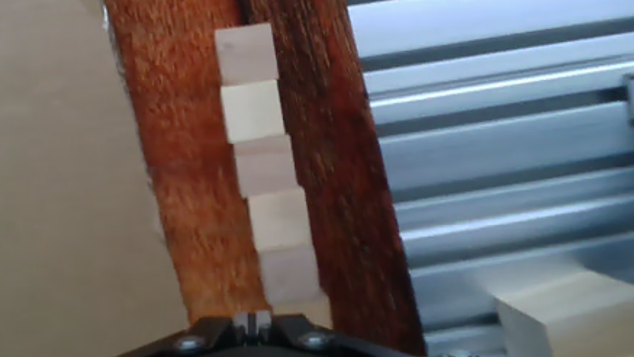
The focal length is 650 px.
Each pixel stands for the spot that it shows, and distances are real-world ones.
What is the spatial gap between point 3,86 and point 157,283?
0.442 feet

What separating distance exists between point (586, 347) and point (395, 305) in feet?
0.325

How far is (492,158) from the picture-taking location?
1.293 feet

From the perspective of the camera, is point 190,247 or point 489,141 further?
point 489,141

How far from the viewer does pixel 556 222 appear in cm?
40.3

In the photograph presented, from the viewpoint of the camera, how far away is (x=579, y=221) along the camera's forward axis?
15.95 inches

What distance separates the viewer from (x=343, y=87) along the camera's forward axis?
376 mm

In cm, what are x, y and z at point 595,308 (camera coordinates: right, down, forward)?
(13.9, 6.5, 34.8)

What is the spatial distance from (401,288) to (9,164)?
22.9 centimetres

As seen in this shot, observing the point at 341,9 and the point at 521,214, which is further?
the point at 521,214

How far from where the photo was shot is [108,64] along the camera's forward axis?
1.137ft

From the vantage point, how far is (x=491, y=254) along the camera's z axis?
397mm

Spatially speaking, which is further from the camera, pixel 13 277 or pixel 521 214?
pixel 521 214

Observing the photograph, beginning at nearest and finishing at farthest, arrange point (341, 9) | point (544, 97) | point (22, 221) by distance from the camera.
point (22, 221)
point (341, 9)
point (544, 97)

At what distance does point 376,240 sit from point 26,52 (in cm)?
22.0

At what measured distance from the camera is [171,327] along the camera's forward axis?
35.8 cm

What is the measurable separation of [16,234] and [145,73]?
0.364 ft

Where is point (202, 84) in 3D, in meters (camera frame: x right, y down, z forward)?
(-0.064, -0.053, 0.362)

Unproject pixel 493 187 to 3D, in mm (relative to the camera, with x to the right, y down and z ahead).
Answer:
(103, 5, 395)

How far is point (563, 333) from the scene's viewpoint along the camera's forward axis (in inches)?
13.50

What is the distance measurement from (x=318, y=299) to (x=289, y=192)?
58 millimetres

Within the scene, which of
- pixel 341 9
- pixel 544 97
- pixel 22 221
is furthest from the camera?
pixel 544 97

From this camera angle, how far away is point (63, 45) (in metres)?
0.342
